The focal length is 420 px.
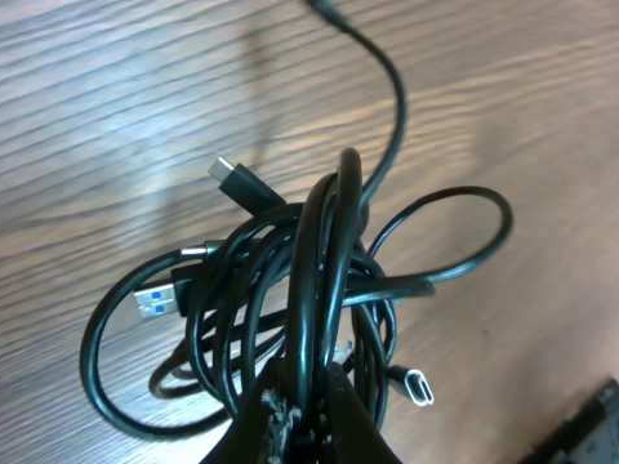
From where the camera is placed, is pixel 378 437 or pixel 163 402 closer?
pixel 378 437

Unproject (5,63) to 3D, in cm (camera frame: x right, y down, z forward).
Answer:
(-14.5, -8.0, 19.9)

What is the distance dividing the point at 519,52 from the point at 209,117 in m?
0.274

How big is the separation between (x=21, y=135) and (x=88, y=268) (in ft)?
0.239

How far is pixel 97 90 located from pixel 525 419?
1.481 ft

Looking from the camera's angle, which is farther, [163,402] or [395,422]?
[395,422]

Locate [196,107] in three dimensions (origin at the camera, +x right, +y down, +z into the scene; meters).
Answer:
(-0.064, -0.071, 0.239)

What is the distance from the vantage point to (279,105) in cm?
26.1

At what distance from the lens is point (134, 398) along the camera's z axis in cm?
23.9

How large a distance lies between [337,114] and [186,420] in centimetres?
21.7

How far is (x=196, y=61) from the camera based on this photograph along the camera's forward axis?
0.237 metres

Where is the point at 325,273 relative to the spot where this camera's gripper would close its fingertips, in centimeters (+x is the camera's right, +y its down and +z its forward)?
(0.4, -2.5, -0.7)

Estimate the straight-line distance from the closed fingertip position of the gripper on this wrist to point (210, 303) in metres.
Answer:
0.050

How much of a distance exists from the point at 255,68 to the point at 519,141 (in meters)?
0.242

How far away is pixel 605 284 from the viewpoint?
445 mm

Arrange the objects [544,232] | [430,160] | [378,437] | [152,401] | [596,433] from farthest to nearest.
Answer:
[596,433] → [544,232] → [430,160] → [152,401] → [378,437]

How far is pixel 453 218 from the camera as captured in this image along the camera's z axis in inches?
13.22

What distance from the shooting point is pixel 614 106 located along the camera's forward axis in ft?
1.383

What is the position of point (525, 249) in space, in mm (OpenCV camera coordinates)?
(197, 16, 380)

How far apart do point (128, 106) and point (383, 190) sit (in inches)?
6.85

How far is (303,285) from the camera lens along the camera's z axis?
8.2cm

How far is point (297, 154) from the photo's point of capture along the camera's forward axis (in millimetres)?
270

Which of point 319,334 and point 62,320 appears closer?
point 319,334

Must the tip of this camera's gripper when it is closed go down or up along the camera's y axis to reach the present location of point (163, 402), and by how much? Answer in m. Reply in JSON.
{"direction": "down", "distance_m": 0.067}

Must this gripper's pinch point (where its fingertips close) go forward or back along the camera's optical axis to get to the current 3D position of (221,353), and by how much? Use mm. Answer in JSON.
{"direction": "forward", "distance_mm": 26}

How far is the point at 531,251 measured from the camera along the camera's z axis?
0.384 meters

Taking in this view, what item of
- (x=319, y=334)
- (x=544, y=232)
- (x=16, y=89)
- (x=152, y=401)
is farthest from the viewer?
(x=544, y=232)
